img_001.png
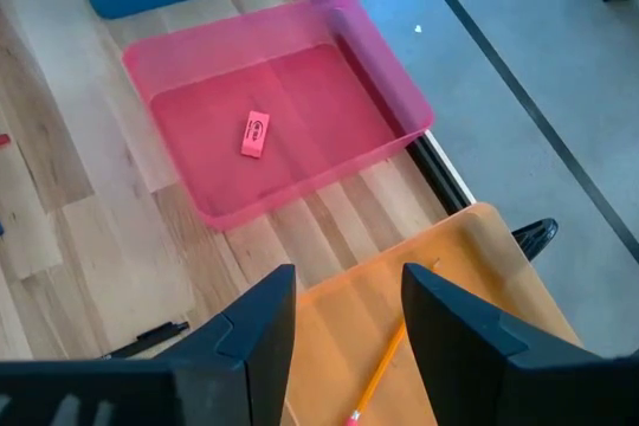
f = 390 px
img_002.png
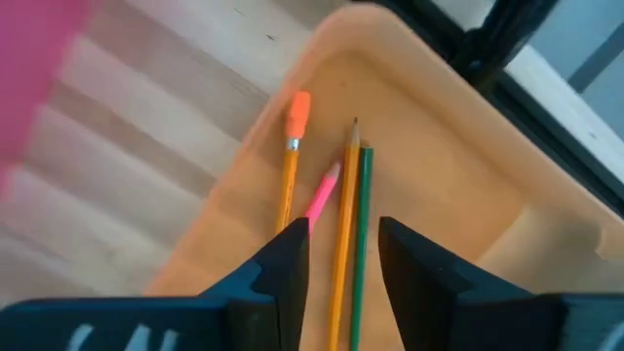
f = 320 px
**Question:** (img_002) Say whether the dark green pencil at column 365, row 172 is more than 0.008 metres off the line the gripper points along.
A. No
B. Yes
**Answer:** B

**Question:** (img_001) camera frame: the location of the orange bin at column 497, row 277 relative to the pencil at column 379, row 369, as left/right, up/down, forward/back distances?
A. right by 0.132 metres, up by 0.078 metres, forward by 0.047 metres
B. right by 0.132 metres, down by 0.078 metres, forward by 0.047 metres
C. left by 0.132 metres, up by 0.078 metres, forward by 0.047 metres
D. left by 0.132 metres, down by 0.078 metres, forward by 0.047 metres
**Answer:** A

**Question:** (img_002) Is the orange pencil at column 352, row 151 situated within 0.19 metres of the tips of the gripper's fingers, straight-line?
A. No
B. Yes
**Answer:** B

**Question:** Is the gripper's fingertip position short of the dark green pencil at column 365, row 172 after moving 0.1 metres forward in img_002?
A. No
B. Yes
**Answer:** A

